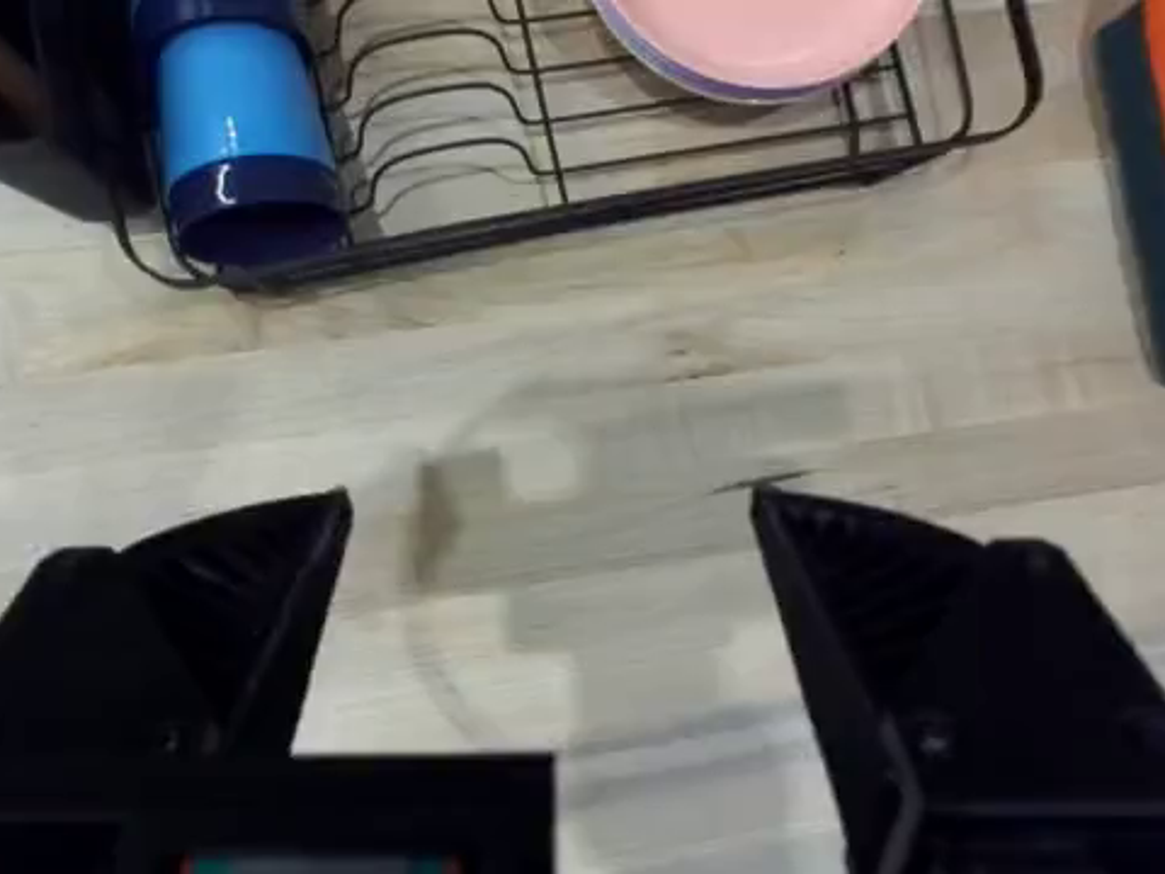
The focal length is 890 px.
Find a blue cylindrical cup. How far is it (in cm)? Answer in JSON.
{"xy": [251, 178], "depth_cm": 35.7}
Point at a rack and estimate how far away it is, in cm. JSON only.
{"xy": [515, 137], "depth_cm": 46.2}
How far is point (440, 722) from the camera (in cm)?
43.7
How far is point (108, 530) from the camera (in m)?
0.43
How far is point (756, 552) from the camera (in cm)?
45.4
